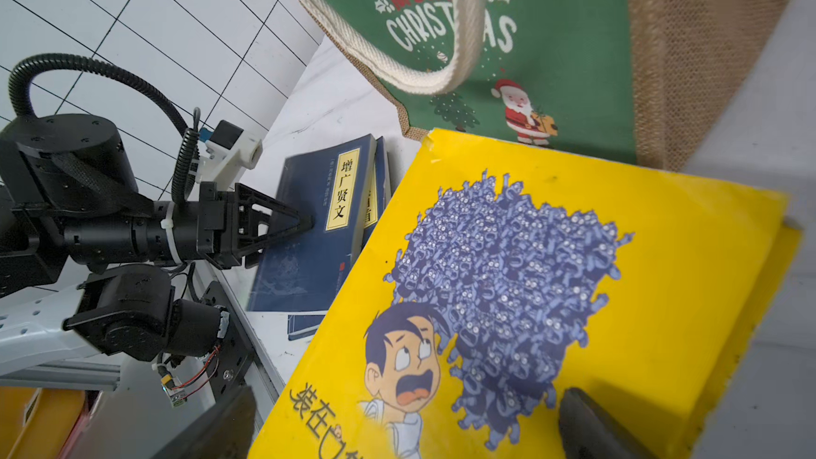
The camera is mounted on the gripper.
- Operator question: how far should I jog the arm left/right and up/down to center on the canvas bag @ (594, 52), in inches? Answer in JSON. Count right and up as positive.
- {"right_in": 3.3, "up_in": 3.5}
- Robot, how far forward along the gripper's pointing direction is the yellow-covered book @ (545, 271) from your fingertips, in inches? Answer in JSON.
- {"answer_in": 1.4}
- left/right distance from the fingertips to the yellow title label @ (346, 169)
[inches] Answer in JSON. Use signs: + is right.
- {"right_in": -2.7}
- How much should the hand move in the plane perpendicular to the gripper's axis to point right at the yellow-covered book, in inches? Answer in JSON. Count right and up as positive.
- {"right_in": 2.0, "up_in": 0.8}
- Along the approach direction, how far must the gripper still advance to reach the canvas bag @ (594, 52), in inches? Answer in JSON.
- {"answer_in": 3.8}
